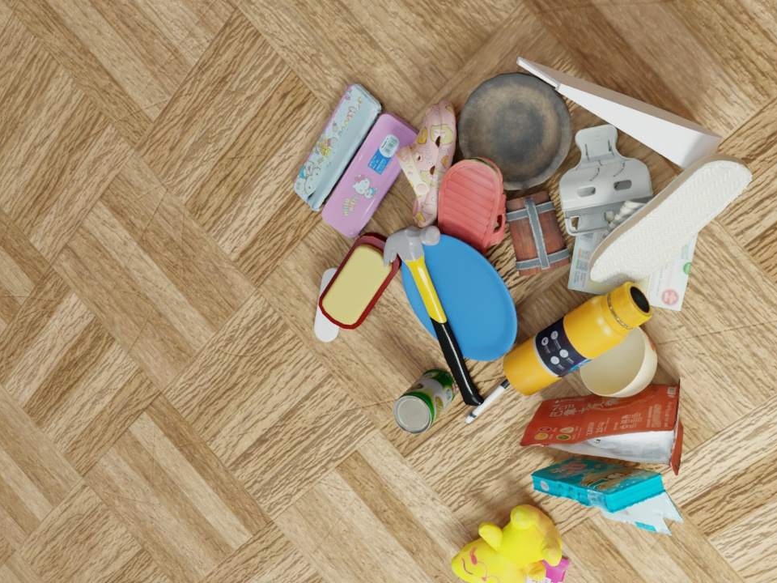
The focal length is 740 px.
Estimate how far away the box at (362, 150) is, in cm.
118.3
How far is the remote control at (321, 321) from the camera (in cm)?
127.6
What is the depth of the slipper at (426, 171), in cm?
110.6
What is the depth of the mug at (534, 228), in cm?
107.5
